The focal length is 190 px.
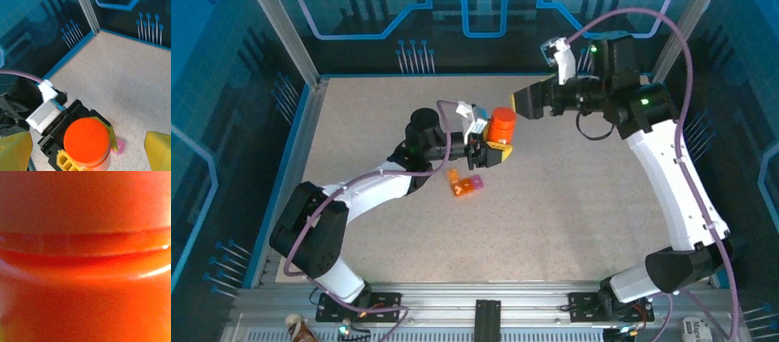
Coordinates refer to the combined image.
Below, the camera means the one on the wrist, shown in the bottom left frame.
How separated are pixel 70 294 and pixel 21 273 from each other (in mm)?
13

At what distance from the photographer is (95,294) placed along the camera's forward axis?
4.3 cm

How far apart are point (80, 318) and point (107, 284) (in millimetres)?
11

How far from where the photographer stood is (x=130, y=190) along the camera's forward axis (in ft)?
0.135

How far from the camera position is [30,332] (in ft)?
0.162

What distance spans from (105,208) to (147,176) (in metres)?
0.011

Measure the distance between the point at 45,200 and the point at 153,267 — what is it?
0.030 meters

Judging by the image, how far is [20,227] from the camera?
4.6cm

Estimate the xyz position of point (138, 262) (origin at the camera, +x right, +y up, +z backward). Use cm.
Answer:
(1.3, -0.1, -4.7)

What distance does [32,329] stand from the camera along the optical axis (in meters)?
0.049

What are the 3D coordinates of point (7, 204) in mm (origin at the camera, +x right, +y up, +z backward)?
(-18, 12, -45)

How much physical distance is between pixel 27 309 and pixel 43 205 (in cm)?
2.6

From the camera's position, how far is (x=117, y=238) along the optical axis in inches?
1.75

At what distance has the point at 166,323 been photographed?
0.051 metres

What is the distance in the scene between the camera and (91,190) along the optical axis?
4.0 centimetres

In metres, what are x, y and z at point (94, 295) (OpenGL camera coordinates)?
(0.002, -0.009, -0.043)

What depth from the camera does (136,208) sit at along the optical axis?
0.043m
